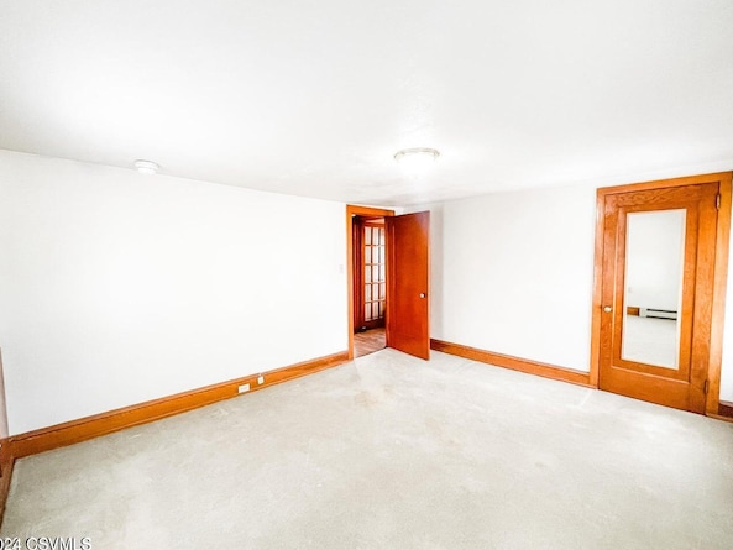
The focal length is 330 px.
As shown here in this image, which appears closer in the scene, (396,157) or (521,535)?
(521,535)

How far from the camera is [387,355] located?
4780 mm

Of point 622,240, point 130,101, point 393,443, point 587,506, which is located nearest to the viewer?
point 130,101

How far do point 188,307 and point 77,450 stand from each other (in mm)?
1307

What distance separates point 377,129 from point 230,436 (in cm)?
256

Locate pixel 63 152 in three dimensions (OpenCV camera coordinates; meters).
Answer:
(-2.15, -0.87, 2.33)

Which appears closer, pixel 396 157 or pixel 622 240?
pixel 396 157

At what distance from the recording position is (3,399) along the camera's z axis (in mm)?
2258

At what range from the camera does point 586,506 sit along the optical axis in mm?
1873

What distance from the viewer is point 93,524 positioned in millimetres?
1786

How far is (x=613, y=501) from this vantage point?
6.26 ft

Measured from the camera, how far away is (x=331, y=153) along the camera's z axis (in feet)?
7.78

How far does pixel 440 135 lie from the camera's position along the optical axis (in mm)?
2050

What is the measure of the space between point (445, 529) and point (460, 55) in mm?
2213

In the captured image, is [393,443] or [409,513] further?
[393,443]

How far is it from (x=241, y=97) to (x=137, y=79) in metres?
0.41

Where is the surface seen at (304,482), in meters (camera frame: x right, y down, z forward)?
(-0.39, 1.32, 2.10)

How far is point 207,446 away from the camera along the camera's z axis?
2.51 m

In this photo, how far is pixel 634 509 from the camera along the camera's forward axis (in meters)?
1.84

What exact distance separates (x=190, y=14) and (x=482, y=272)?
13.2 ft

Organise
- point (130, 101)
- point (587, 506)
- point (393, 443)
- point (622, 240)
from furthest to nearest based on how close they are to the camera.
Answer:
1. point (622, 240)
2. point (393, 443)
3. point (587, 506)
4. point (130, 101)

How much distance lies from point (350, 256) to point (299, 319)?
1.14m

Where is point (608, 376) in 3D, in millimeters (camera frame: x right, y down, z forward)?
(2510, 1050, 3414)
